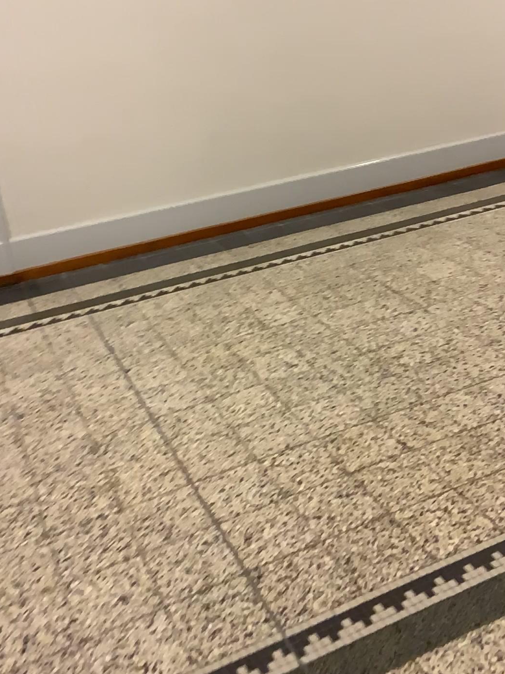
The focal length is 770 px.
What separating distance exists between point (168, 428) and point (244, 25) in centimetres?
242

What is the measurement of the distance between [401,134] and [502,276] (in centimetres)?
160

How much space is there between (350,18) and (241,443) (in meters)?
2.82

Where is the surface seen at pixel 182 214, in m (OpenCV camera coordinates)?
(-0.38, -0.67, 4.20)

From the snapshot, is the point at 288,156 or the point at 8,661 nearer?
the point at 8,661

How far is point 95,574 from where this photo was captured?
197cm

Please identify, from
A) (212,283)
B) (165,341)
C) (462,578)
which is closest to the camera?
(462,578)

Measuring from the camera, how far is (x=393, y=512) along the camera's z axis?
204 centimetres

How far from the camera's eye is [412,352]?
281 centimetres

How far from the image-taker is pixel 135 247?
4148 millimetres

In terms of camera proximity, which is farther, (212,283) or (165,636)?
(212,283)

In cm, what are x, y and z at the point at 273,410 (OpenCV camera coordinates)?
(7, 24, 256)

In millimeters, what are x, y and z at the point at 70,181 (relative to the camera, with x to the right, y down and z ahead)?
(-930, -791, 3927)

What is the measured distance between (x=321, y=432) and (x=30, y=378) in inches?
46.8

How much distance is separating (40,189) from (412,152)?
7.29ft

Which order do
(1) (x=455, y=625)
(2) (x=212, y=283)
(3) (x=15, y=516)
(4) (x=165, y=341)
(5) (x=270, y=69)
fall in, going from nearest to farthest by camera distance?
(1) (x=455, y=625)
(3) (x=15, y=516)
(4) (x=165, y=341)
(2) (x=212, y=283)
(5) (x=270, y=69)

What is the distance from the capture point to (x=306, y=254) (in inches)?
151

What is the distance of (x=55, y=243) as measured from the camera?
13.1ft

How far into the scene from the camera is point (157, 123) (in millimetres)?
3986

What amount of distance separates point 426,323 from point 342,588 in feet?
4.66

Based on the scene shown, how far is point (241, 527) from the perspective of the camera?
206cm

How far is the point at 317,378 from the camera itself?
8.92 ft
